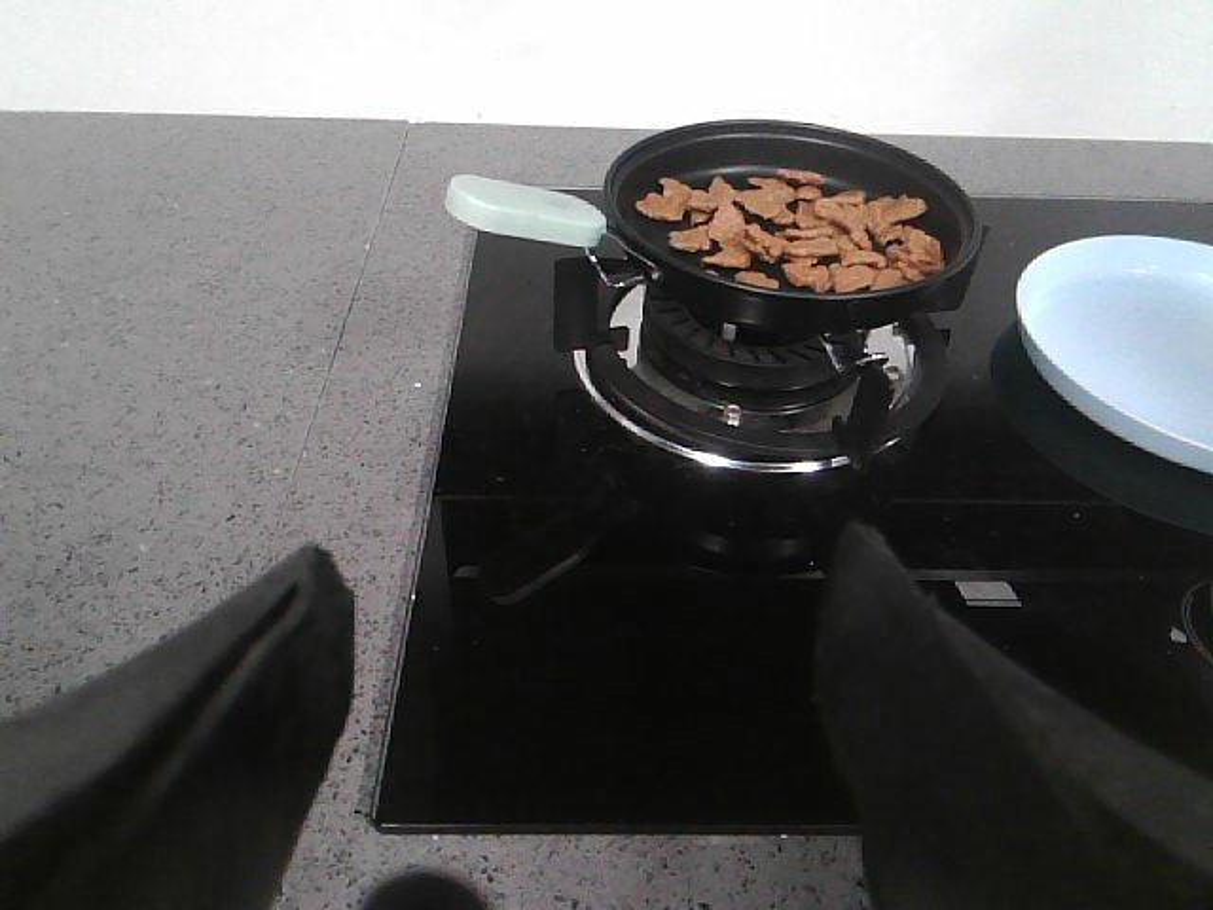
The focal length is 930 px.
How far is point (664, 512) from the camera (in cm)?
38.7
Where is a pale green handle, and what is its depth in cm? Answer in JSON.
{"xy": [495, 207], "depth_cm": 33.5}
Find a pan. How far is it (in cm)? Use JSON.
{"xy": [740, 150], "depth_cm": 47.6}
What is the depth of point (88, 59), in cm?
64.1
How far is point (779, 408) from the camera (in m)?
0.416
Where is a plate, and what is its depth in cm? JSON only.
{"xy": [1113, 308], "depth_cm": 49.3}
